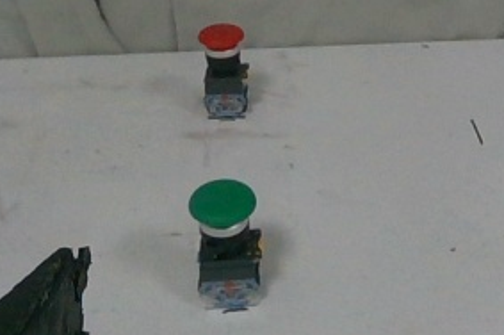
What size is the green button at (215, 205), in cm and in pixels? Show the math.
Actual span: about 3.8 cm
Edge pixels: (191, 214), (253, 193)
Span in pixels = sqrt((253 - 191)^2 + (214 - 193)^2) = 65 px
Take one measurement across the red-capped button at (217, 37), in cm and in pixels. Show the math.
Actual span: about 3.7 cm
Edge pixels: (198, 37), (243, 37)
Span in pixels = 243 - 198 = 45 px
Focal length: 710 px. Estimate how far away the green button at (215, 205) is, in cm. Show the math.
Depth = focal length * actual span / span in pixels = 710 * 3.8 / 65 = 41.5 cm
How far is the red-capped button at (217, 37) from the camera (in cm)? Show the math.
Depth = focal length * actual span / span in pixels = 710 * 3.7 / 45 = 58.4 cm
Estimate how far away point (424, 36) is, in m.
0.717
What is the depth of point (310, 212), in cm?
50.7
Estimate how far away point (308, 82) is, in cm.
66.1
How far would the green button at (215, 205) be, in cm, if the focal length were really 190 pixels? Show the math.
Depth = focal length * actual span / span in pixels = 190 * 3.8 / 65 = 11.1 cm
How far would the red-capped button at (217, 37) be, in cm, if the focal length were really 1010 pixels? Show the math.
Depth = focal length * actual span / span in pixels = 1010 * 3.7 / 45 = 83.0 cm
